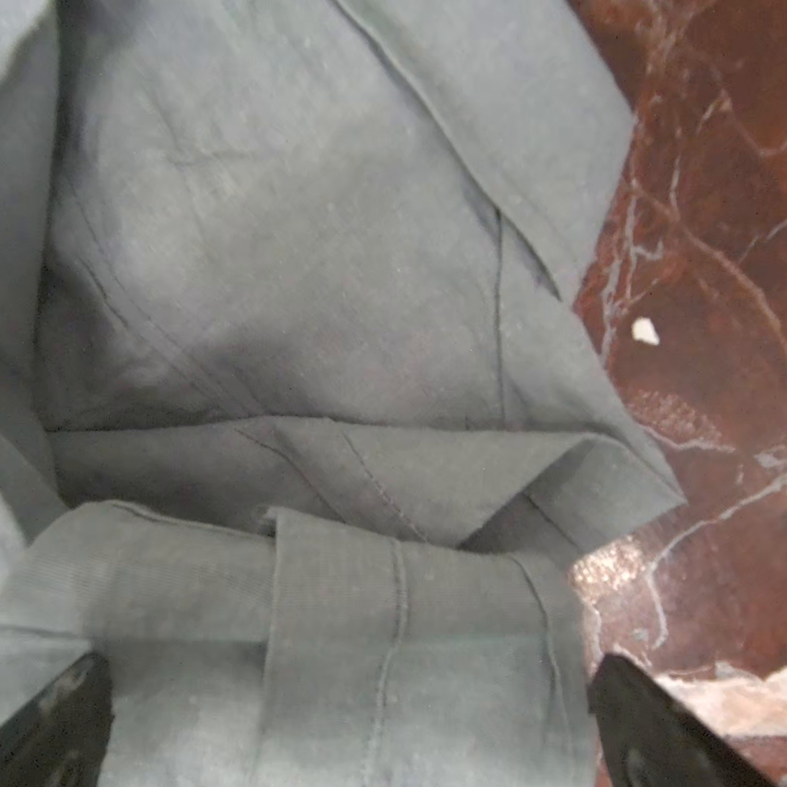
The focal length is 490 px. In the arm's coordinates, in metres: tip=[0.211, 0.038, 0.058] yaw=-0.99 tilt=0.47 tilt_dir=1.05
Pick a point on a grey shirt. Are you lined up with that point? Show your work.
Grey shirt: pixel (271, 263)
Where the gripper would land: (379, 571)
Error right in the picture ≈ -0.028 m
Error up in the picture ≈ 0.083 m
Picture right, in the arm's axes = (cos(yaw), sin(yaw)) = (cos(-0.99), sin(-0.99)) = (0.549, -0.836)
Picture up, in the arm's axes = (-sin(yaw), cos(yaw)) = (0.836, 0.549)
Move = error right × picture right + error up × picture up = -0.028 × (0.549, -0.836) + 0.083 × (0.836, 0.549) = (0.054, 0.069) m
Goal = tip + move = (0.211, 0.038) + (0.054, 0.069) = (0.265, 0.107) m
Distance to move = √(0.054² + 0.069²) = 0.088 m
Lined up (within 0.02 m)? 0.088 ≥ 0.02, so no
